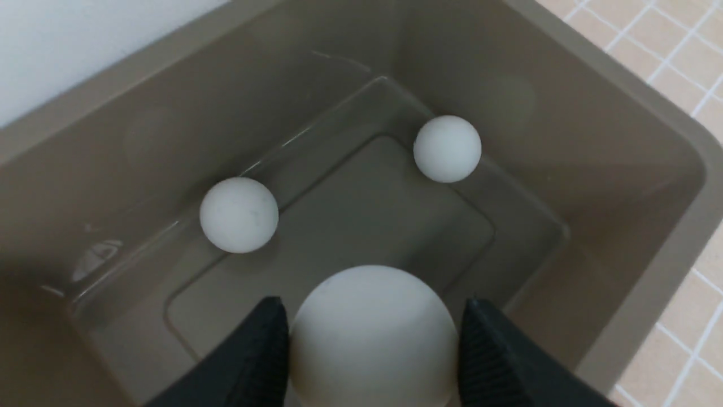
Next: the spot at (542,241) or the spot at (112,306), which is closer to the camera?
[a] the spot at (112,306)
[b] the spot at (542,241)
Answer: a
Of the spot at (639,206) and the spot at (447,200), which has the smaller depth?
[a] the spot at (447,200)
[b] the spot at (639,206)
Answer: b
Report the depth value at the spot at (575,135).
[a] 580 millimeters
[b] 284 millimeters
Answer: b
How far from the camera would you say the spot at (666,173) is?
[a] 257 millimeters
[b] 125 millimeters
[c] 87 millimeters
[d] 179 millimeters
Answer: a
